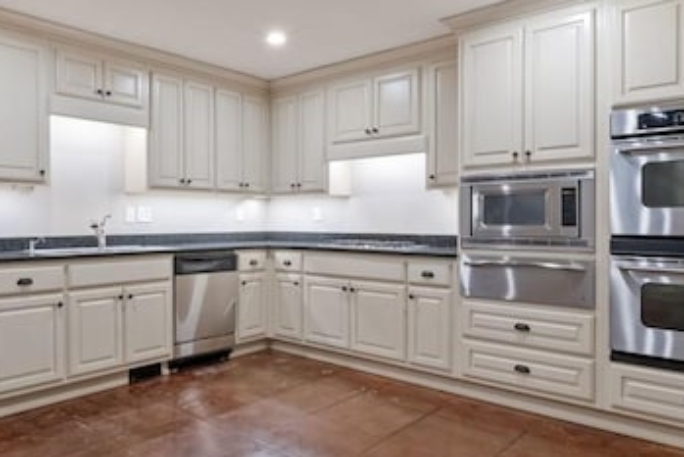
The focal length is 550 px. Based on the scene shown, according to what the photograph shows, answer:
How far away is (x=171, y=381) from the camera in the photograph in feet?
12.5

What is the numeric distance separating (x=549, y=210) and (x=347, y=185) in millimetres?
1941

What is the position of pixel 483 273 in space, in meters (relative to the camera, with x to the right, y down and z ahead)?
(0.86, 0.28, 3.64)

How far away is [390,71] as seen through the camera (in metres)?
4.43

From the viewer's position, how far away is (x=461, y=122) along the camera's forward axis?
3702 millimetres

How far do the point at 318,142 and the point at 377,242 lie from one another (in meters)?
1.00

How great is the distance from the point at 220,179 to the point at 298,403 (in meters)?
2.15

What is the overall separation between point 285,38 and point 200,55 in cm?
79

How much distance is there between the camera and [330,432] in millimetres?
3022

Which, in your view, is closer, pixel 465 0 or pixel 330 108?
pixel 465 0

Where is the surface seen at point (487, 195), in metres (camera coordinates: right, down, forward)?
(0.88, -0.21, 3.62)

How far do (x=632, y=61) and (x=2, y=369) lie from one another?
384cm

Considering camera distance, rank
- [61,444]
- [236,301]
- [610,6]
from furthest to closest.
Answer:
[236,301] > [610,6] > [61,444]

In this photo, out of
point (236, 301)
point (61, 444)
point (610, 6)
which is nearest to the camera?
point (61, 444)

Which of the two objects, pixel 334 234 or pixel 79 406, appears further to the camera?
pixel 334 234

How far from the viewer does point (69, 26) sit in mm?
3532

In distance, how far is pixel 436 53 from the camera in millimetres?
4212

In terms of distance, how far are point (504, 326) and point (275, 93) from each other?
296cm

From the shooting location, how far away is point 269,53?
4.33 m

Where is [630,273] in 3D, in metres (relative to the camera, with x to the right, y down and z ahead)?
(1.48, 0.24, 3.13)

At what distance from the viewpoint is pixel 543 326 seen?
3.41 m

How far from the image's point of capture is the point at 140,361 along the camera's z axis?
373 cm

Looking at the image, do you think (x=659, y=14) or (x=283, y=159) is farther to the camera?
(x=283, y=159)
